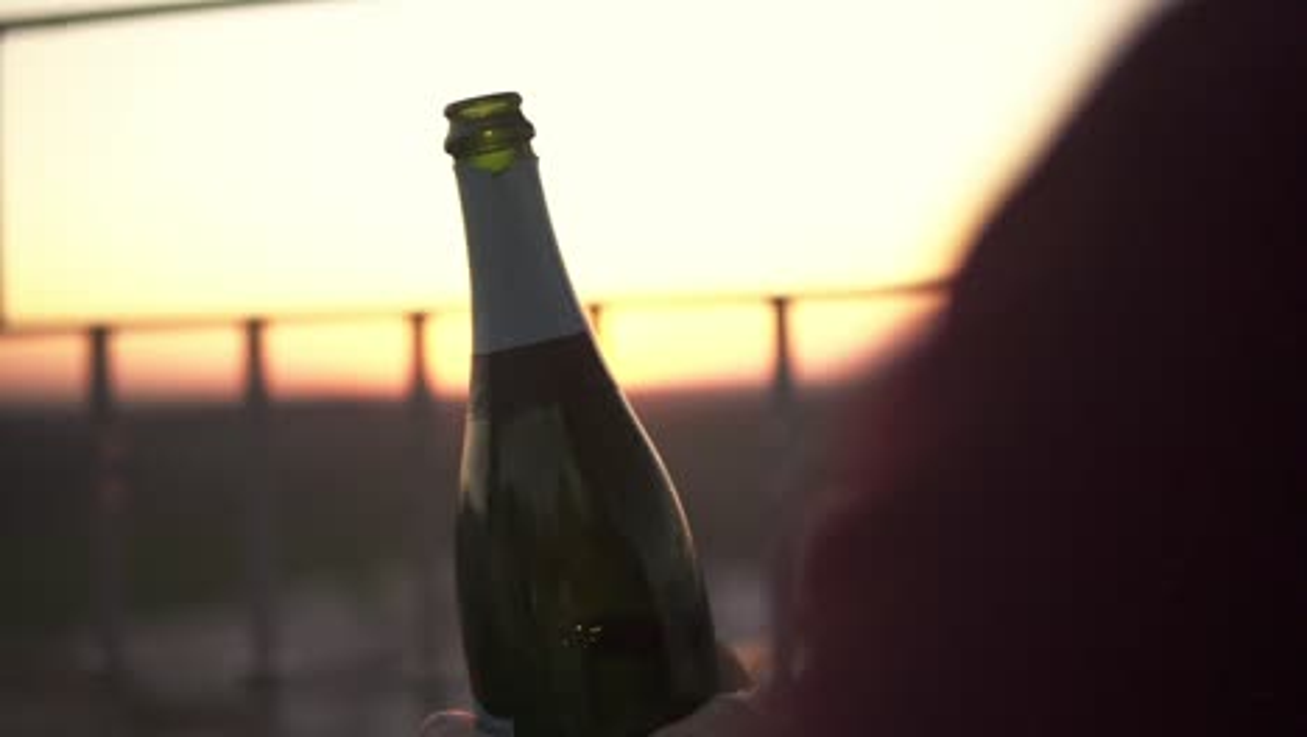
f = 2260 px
The physical width of the bottle neck comes out to three centimetres.
The bottle neck is at a depth of eighty centimetres.
